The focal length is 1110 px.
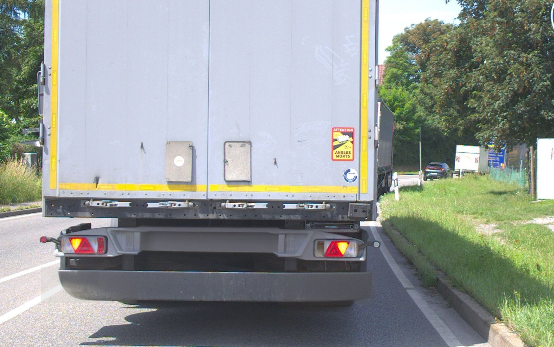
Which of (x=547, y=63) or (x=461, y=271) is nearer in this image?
(x=461, y=271)

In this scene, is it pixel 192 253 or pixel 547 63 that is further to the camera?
pixel 547 63

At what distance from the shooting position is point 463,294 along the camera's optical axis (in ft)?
36.6

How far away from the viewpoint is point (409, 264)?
628 inches

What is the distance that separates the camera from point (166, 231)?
33.6 feet

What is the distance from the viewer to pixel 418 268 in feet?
50.3

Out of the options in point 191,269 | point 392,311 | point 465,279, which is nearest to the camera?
point 191,269

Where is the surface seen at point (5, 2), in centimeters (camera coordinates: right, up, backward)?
(-951, 593, -3894)

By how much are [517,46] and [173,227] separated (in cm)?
2692

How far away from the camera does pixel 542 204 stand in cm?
3187

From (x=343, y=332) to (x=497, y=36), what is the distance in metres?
35.0

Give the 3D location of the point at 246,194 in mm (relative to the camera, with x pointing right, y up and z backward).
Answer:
(-230, -152, -8320)

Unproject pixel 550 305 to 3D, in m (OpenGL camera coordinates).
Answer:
(2.28, -1.09, -9.28)

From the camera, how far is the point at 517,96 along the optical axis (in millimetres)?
34806

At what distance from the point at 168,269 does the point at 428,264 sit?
17.7 ft

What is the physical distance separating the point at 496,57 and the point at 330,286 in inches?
1171

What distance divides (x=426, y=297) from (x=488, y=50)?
26864mm

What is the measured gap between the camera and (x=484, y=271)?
12503 mm

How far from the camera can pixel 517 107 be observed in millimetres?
35700

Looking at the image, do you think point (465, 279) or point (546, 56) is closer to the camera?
point (465, 279)

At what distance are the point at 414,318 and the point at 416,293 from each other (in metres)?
2.00

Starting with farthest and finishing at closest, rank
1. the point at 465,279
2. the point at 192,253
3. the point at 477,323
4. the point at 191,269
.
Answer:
the point at 465,279, the point at 477,323, the point at 191,269, the point at 192,253

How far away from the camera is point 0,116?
110 ft
